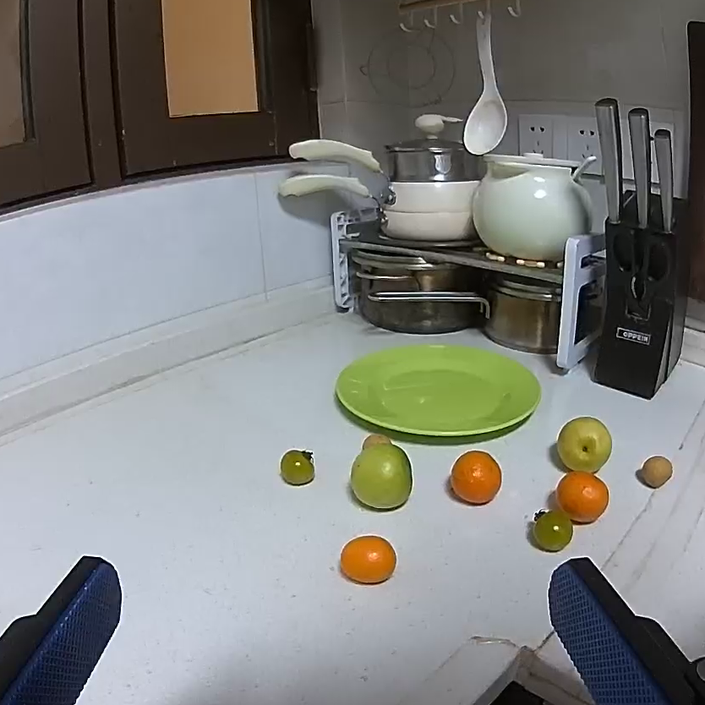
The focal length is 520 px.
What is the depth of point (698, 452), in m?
0.429
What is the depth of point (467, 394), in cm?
56.1
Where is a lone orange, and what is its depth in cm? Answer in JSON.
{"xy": [368, 559], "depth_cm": 32.4}
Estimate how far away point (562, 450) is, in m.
0.415
